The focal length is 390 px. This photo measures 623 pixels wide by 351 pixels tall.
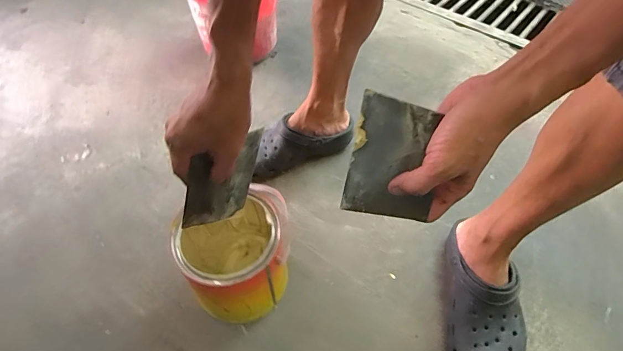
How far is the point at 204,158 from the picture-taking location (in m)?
0.430

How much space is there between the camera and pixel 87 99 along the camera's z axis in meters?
0.945

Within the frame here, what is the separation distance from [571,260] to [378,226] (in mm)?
362

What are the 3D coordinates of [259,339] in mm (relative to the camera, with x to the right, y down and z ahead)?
(-84, 263, 623)

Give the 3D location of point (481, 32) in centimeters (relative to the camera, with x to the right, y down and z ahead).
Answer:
(51.6, -43.2, 117.8)

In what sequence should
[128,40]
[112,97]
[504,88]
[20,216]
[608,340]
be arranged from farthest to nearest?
[128,40], [112,97], [20,216], [608,340], [504,88]

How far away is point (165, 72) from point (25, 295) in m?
0.598

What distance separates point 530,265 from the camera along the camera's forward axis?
0.703 m

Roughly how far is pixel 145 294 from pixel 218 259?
0.427 ft

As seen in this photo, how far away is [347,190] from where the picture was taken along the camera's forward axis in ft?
1.298

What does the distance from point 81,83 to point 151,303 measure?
645mm

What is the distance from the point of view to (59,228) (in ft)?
2.415

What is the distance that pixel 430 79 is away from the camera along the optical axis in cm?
100.0

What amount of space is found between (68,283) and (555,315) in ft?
2.707

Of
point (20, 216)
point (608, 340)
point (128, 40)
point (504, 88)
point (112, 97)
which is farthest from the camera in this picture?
point (128, 40)

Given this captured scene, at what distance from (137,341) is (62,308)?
147 mm

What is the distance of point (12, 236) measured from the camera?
28.31 inches

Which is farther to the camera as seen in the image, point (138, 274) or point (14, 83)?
point (14, 83)

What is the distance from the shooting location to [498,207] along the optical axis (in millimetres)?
589

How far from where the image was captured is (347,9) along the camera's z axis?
0.589m

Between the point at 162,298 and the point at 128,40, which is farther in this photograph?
the point at 128,40

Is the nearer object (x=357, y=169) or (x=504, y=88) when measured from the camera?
(x=504, y=88)

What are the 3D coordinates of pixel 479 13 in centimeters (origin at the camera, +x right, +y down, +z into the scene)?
(54.9, -52.8, 126.7)
